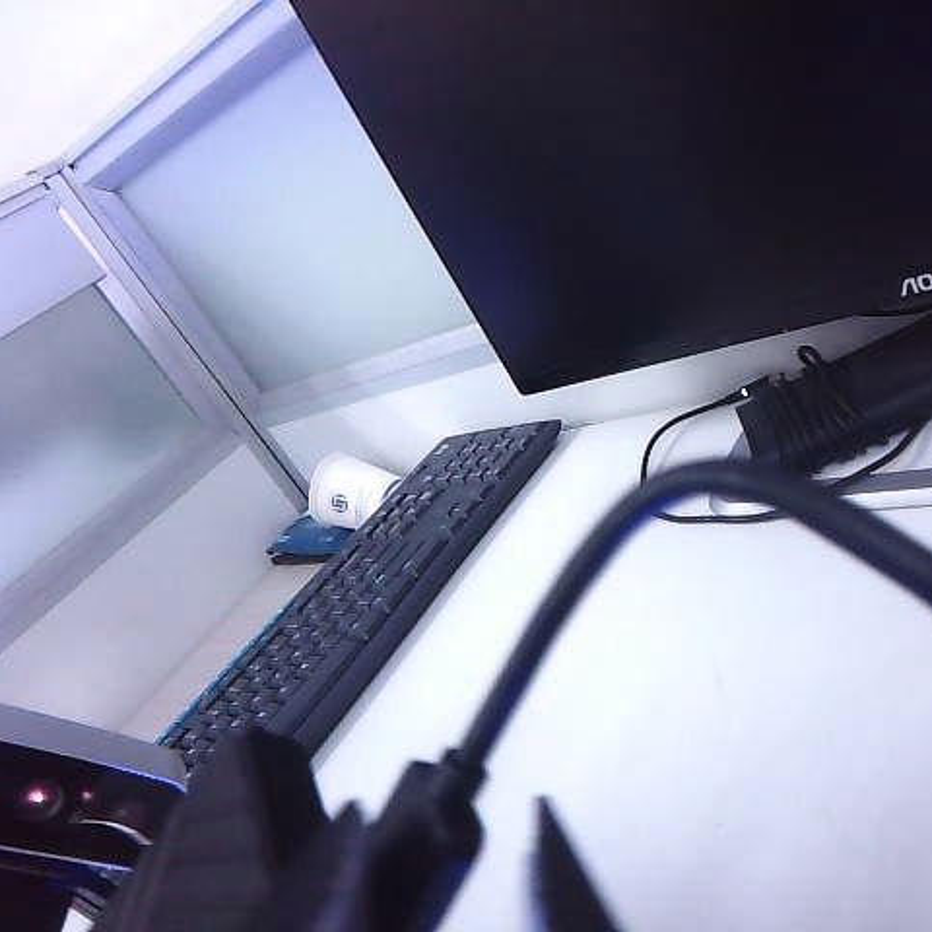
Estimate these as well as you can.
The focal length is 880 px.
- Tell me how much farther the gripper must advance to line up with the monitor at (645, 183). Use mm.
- 399mm
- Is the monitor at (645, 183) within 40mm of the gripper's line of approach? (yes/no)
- No
